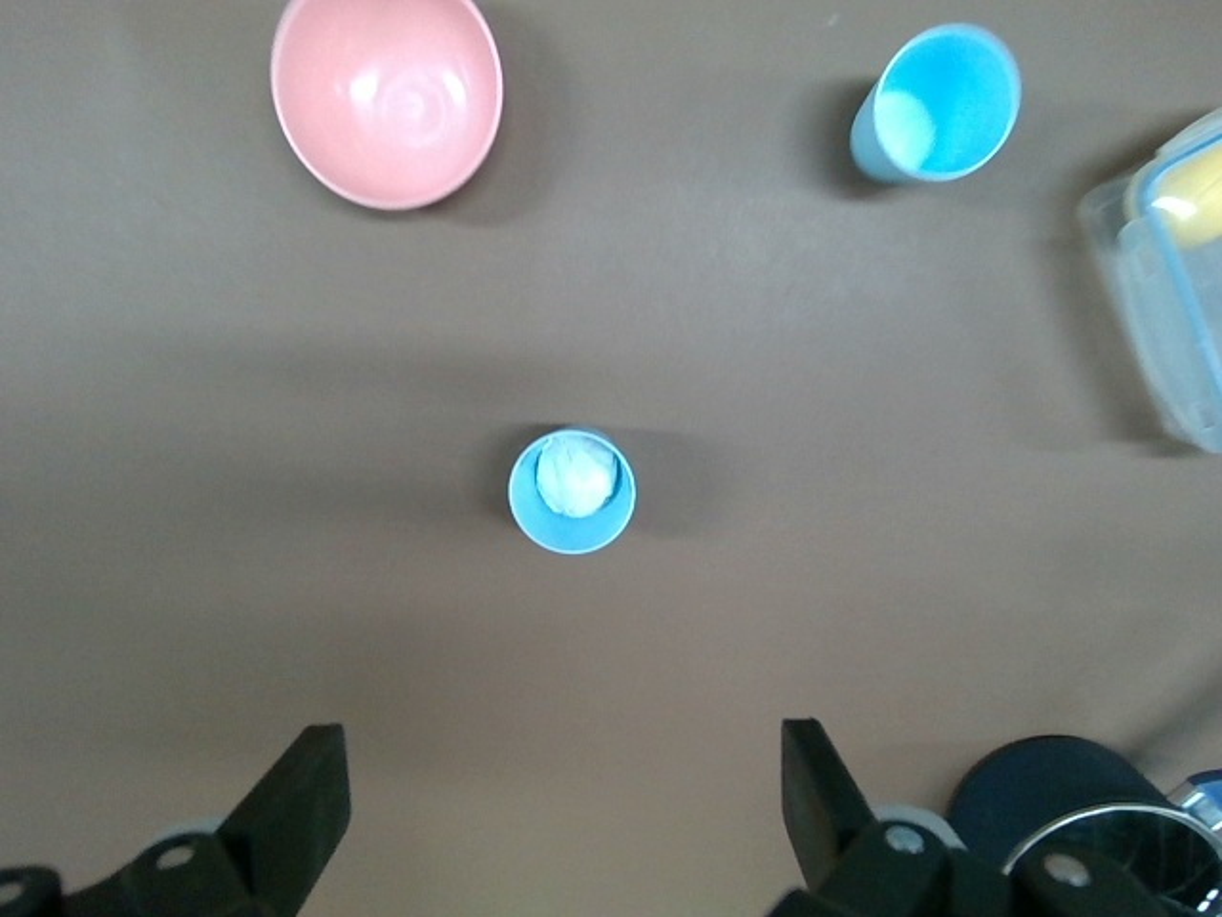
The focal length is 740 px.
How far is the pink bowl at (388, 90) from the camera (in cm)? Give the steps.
Actual size ≈ 13.1 cm
Edge pixels: (275, 105), (501, 105)
Size in pixels = 501 − 275 = 226 px
Depth = focal length × actual size ÷ size in pixels = 740 × 13.1 ÷ 226 = 42.9 cm
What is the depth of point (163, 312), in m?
0.505
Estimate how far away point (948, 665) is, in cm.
55.0
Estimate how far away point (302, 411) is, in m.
0.518
